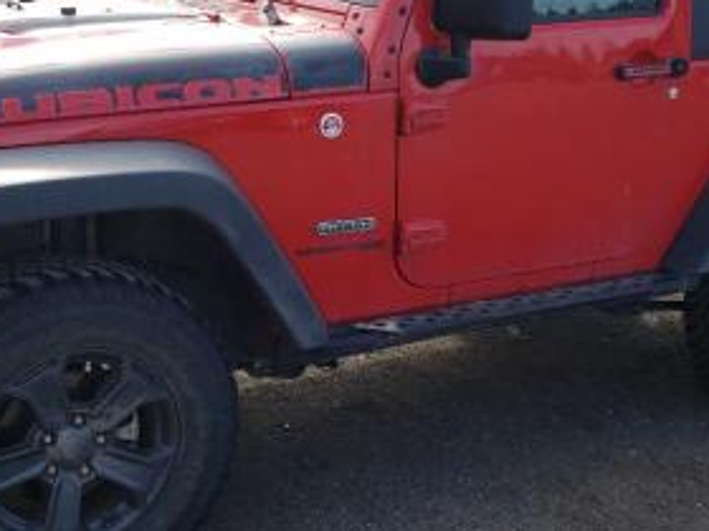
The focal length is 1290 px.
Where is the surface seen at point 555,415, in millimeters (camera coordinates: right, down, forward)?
(717, 537, 4627)

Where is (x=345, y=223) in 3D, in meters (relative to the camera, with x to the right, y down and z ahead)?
(-0.03, -0.12, 3.56)

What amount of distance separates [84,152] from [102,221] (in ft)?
1.19

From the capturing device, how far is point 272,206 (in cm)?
342

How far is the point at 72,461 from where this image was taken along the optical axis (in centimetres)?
320

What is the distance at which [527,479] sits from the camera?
4124 millimetres

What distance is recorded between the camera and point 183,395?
128 inches

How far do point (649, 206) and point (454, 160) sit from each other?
818 mm

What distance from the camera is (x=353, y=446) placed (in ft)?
14.2

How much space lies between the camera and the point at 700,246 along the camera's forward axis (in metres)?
4.20

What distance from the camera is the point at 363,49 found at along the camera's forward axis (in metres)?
3.49

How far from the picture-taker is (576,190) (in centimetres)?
398

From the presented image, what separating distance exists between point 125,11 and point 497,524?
6.26ft

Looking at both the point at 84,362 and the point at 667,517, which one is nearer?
the point at 84,362

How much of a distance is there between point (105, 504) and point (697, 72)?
2.26 m

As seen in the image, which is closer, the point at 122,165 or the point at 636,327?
the point at 122,165

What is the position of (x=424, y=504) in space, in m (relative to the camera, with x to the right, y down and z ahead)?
(0.21, 0.73, 3.93)

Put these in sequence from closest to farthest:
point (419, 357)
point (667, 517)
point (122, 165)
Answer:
point (122, 165) → point (667, 517) → point (419, 357)

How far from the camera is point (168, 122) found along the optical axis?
128 inches

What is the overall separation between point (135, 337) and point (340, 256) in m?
0.69

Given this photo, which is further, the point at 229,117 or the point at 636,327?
the point at 636,327

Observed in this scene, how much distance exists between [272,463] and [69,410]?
1128 millimetres

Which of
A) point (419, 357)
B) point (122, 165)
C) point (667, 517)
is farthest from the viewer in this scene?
point (419, 357)
